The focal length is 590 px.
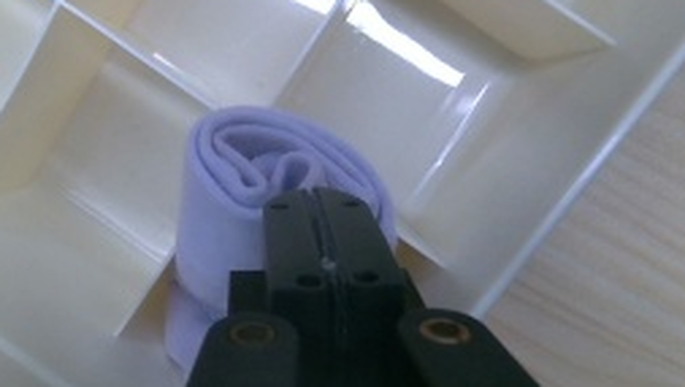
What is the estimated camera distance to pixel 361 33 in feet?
0.602

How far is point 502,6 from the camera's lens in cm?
15.8

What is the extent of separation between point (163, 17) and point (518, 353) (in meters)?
0.157

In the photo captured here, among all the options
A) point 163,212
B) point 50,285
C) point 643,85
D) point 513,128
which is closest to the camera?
point 643,85

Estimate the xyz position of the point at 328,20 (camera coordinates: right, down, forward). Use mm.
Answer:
(-5, -52, 180)

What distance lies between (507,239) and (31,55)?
0.117 metres

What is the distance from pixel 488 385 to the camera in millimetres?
63

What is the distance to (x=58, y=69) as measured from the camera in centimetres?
15.3

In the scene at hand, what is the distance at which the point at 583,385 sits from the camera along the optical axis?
20.2 cm

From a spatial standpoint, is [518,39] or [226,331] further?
[518,39]

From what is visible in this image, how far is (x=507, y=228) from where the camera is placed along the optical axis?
0.420ft

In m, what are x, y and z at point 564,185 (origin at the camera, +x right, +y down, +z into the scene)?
(0.041, -0.001, 0.116)

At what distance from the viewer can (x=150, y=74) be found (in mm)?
182

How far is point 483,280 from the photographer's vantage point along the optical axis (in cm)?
12.2

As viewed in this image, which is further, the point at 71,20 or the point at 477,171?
the point at 477,171

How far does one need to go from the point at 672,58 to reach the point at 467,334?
0.067 meters

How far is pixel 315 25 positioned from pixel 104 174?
8.3cm

